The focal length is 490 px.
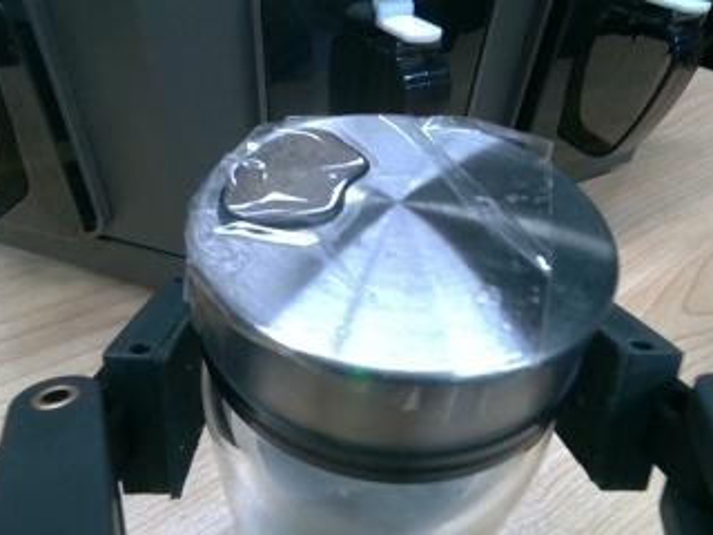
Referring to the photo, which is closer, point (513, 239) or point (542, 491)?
point (513, 239)

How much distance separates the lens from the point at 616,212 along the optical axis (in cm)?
28.8

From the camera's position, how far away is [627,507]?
0.158 m

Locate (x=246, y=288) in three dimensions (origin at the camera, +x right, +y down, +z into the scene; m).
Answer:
(-0.012, 0.002, 0.053)

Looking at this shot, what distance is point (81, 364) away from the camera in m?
0.176

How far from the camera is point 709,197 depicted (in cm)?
30.9

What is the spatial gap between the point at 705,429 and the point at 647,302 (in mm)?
193

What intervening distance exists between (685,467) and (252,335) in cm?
6.1

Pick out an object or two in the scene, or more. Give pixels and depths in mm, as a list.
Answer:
- jar lid (402,268): 57 mm

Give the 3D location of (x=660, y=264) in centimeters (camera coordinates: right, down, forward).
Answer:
(15.2, -0.2, 25.5)

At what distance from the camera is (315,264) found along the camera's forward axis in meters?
0.056

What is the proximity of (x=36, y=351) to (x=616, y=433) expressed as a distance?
19.3 centimetres

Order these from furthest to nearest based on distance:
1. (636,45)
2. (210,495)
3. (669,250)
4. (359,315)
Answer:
(669,250), (636,45), (210,495), (359,315)

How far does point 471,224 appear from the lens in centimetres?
6.3

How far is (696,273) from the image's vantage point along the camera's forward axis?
9.95 inches

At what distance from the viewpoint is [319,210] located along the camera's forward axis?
2.45 inches

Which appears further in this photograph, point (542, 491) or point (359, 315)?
point (542, 491)

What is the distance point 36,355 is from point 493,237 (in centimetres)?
18.5
